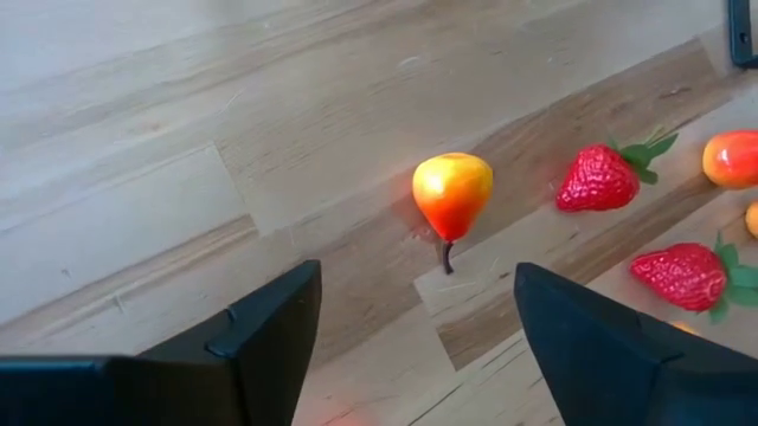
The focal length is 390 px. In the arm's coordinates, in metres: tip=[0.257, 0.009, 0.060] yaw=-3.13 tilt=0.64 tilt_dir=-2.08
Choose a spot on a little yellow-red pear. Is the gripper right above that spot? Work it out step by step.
Little yellow-red pear: at (450, 192)
Where the gripper would land: (362, 285)
Gap right in the image ≈ 0.027 m
Gap up in the image ≈ 0.036 m
Image right, in the arm's axes = (cos(yaw), sin(yaw)) = (cos(-3.13), sin(-3.13)) = (-1.000, -0.012)
Image up, in the arm's axes = (-sin(yaw), cos(yaw)) = (0.012, -1.000)
Move = gap right × image right + gap up × image up = 0.027 × (-1.000, -0.012) + 0.036 × (0.012, -1.000) = (-0.027, -0.036) m
Goal = tip + move = (0.257, 0.009) + (-0.027, -0.036) = (0.230, -0.027) m
Length of the move = √((-0.027)² + (-0.036)²) = 0.045 m
Lined up (within 0.02 m)? 0.045 ≥ 0.02, so no
